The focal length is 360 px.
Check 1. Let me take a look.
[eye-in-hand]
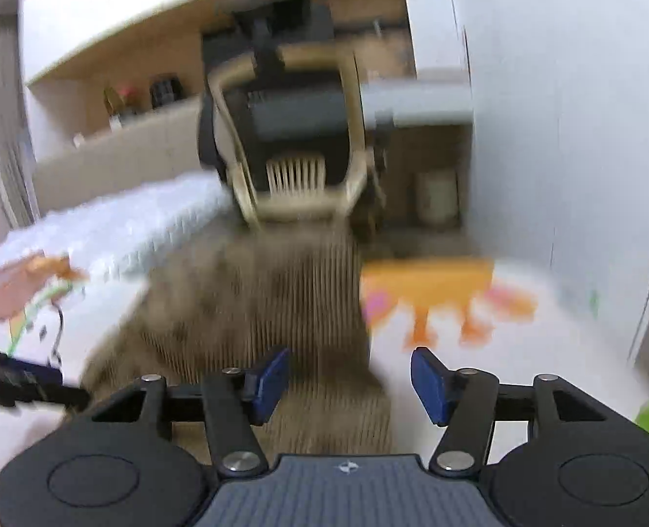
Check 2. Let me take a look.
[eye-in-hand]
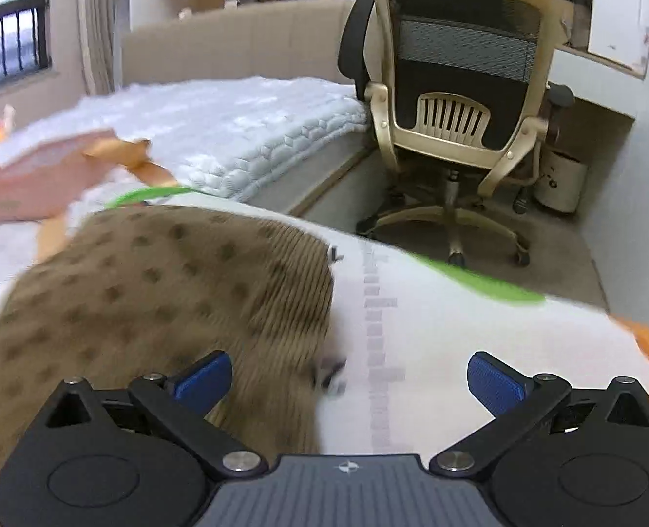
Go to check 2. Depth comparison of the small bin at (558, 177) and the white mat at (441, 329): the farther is the small bin.
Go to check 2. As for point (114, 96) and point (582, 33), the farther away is point (114, 96).
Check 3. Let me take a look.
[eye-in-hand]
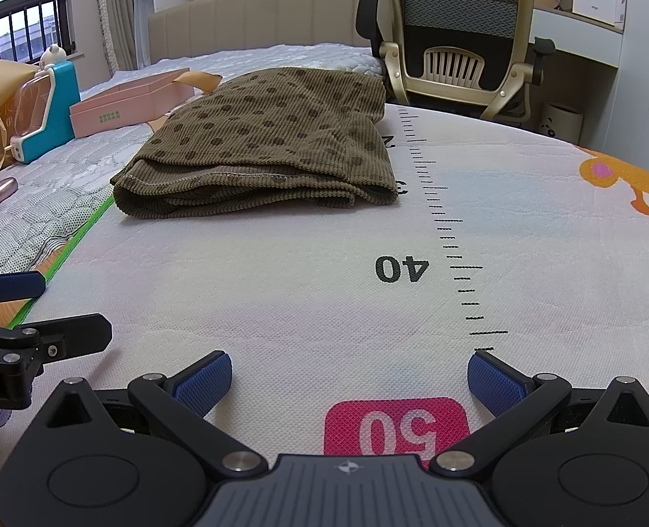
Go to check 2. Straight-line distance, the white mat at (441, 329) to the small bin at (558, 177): 158.2 centimetres.
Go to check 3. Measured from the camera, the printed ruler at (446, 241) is 22.0 centimetres away.
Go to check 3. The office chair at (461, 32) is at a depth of 88.8 centimetres.
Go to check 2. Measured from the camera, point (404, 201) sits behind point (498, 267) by 24.5 centimetres.
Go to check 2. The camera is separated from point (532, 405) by 6.8 centimetres.
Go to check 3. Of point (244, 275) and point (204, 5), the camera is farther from point (204, 5).
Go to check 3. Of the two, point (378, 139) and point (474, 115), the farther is point (474, 115).
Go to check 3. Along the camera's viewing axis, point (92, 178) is 36.2 centimetres out.
